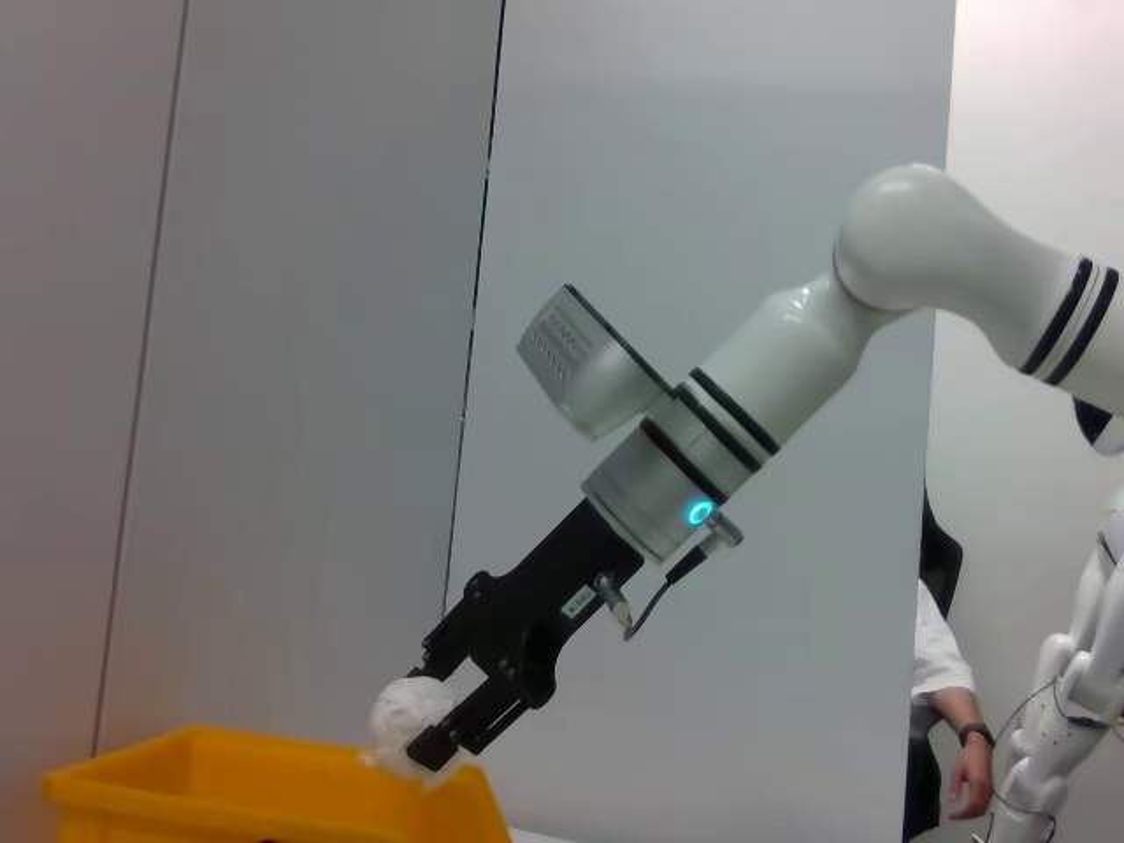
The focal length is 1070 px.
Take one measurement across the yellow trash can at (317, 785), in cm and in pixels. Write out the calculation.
Physical size ≈ 22.9 cm
Edge pixels: (44, 785), (487, 785)
Size in pixels = 487 - 44 = 443 px
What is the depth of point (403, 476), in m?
0.88
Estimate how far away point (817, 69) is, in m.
0.91
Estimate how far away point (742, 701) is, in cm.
88.1
